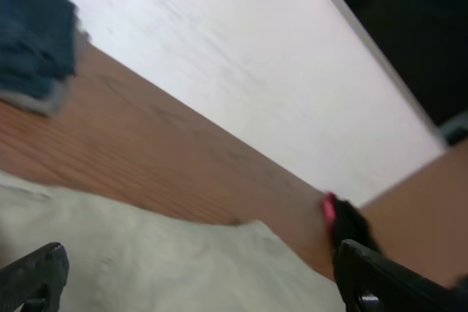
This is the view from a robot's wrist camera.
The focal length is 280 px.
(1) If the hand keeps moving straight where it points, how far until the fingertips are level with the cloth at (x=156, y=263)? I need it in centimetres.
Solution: 14.5 cm
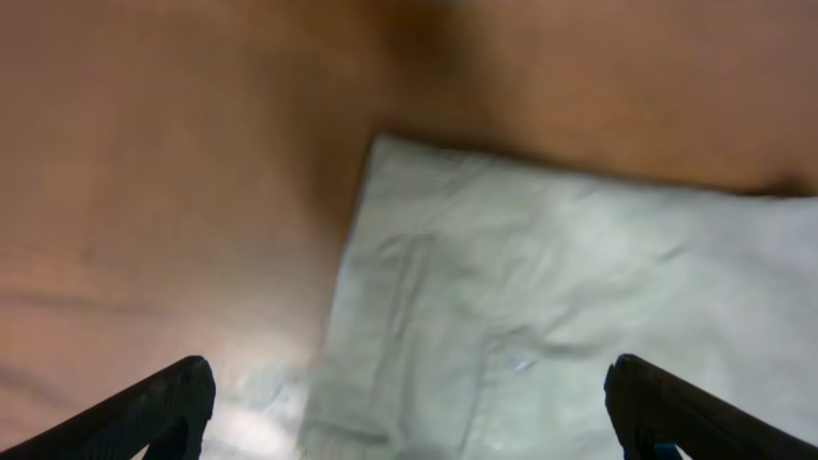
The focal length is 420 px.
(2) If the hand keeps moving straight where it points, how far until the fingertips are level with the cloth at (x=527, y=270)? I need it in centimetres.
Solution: 19.0 cm
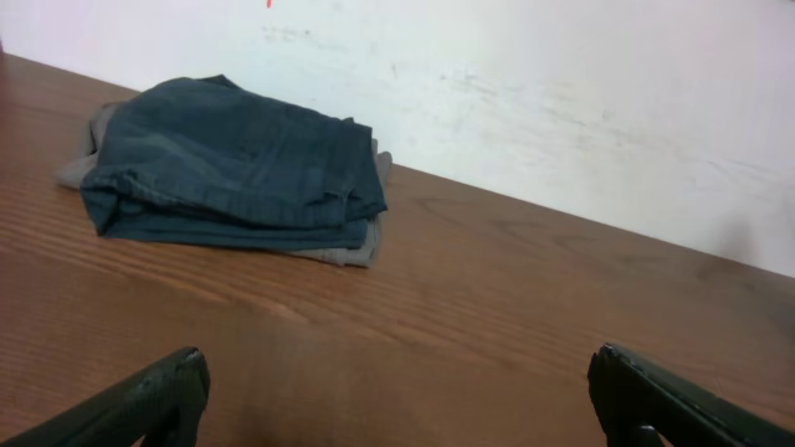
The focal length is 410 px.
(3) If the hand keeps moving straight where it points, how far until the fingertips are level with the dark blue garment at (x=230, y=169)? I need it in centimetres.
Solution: 29.4 cm
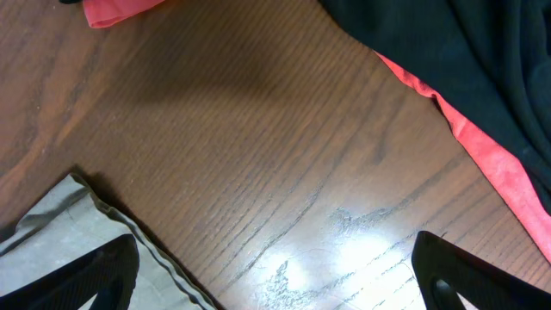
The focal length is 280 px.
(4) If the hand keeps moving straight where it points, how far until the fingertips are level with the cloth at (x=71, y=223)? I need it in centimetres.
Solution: 9.1 cm
